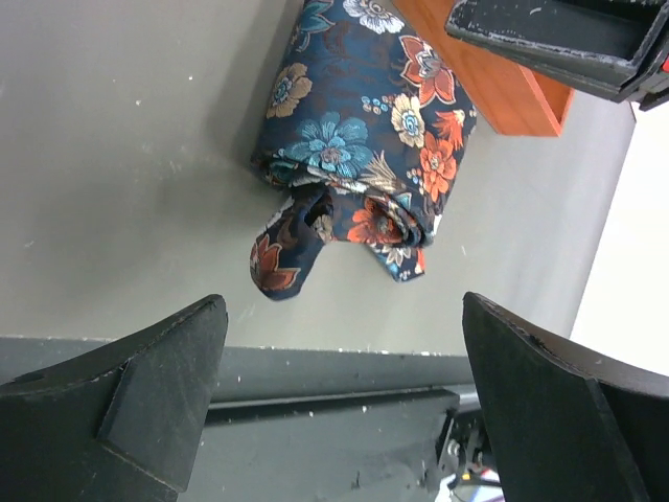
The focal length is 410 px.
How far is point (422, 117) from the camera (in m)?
0.18
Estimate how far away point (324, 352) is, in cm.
25.7
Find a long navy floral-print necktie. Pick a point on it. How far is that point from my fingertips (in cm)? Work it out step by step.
Where the fingertips would meet: pixel (342, 304), depth ≈ 14.9 cm
Long navy floral-print necktie: pixel (370, 120), depth ≈ 15.7 cm
Ahead = object depth - fingertip depth = 15.7 - 14.9 = 0.8 cm
Right of the fingertips ≈ 1.1 cm
Down from the fingertips ≈ -7.0 cm
Total distance = √(ahead² + right² + down²) = √(0.8² + 1.1² + (-7.0)²) = 7.1 cm
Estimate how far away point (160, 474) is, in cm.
9.8
